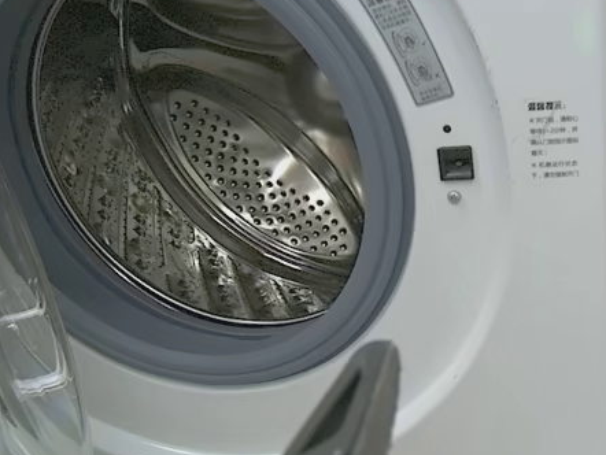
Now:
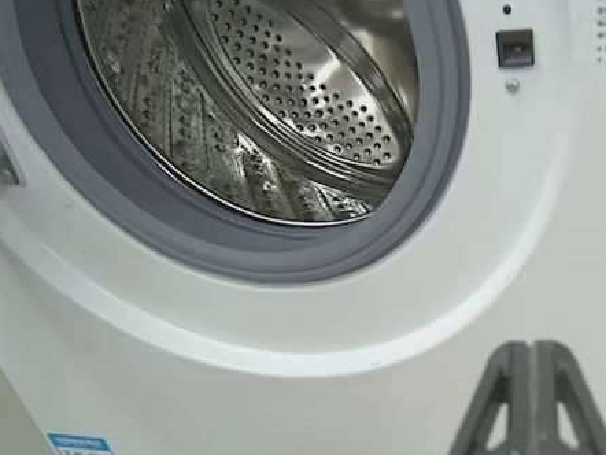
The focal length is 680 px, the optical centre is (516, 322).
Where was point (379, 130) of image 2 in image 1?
[335, 223]
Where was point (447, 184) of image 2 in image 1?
[395, 286]
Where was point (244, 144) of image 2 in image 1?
[201, 239]
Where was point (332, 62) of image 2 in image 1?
[288, 159]
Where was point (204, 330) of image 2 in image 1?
[153, 432]
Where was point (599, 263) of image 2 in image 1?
[545, 361]
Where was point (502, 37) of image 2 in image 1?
[443, 153]
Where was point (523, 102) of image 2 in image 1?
[465, 211]
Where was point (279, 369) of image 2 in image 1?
out of view
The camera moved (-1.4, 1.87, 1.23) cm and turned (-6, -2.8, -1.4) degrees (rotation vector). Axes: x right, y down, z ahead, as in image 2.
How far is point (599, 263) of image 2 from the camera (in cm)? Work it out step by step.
Match in image 1: (545, 361)
Lens distortion: small
Without the rotation = (545, 361) rotated by (6, 2.8, 1.4) degrees = (578, 291)
Shift in y = 291 − 263 = 28 px
Pixels from centre = 291 − 322 = -31 px
Depth = (focal length × move down − pixels from centre × move ahead) ÷ shift = (680 × 1.87 − (-31) × 1.23) ÷ 28 = (1271.6 − (-38.13)) ÷ 28 = 1309.73 ÷ 28 = 46.8 cm
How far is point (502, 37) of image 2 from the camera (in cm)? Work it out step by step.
Match in image 1: (443, 153)
Lens distortion: small
Without the rotation = (443, 153) rotated by (6, 2.8, 1.4) degrees = (480, 75)
Shift in y = 75 − 37 = 38 px
Pixels from centre = 75 − 322 = -247 px
Depth = (focal length × move down − pixels from centre × move ahead) ÷ shift = (680 × 1.87 − (-247) × 1.23) ÷ 38 = (1271.6 − (-303.81)) ÷ 38 = 1575.41 ÷ 38 = 41.5 cm
